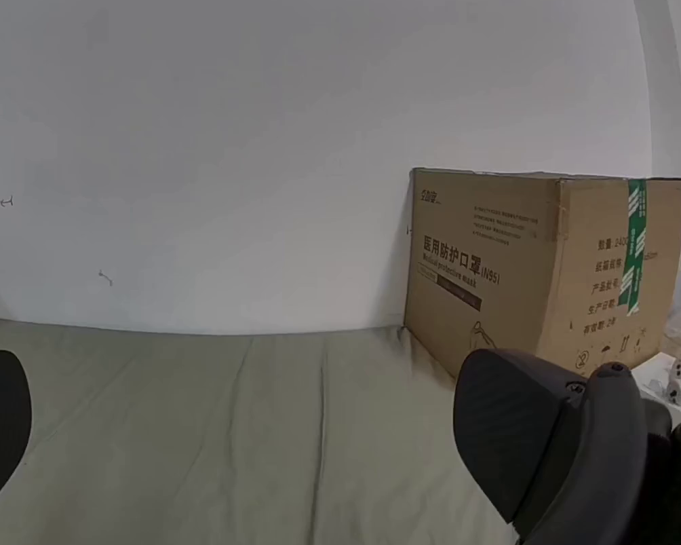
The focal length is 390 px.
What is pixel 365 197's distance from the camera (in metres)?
1.139

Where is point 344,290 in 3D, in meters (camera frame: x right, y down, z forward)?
(0.015, 0.057, 1.201)

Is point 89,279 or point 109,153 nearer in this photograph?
point 109,153

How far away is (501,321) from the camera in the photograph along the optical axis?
790 millimetres

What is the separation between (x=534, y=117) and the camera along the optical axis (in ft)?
4.022

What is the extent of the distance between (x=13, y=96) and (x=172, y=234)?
66.8 centimetres

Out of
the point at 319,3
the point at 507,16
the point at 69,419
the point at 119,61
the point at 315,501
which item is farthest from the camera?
the point at 507,16

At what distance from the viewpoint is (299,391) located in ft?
2.839

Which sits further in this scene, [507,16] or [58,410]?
[507,16]

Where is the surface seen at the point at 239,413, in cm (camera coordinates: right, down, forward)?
(-19.2, 29.9, 76.1)

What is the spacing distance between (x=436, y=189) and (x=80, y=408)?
39.90 inches

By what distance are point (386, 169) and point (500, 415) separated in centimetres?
110.4

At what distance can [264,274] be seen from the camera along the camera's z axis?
1.118 meters

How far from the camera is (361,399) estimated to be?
85.8cm

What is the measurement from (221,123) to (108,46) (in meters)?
0.415

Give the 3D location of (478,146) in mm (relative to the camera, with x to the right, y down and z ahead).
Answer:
(471, -384, 1195)

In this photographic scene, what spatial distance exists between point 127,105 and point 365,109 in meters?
0.698

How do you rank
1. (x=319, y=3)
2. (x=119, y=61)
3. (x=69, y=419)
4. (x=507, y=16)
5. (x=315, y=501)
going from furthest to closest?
(x=507, y=16), (x=319, y=3), (x=119, y=61), (x=69, y=419), (x=315, y=501)

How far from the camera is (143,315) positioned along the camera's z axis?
41.50 inches

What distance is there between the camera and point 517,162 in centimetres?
125.2

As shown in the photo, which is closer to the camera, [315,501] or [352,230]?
[315,501]

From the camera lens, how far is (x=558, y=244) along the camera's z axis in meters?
0.629

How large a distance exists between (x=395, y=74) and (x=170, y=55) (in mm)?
676
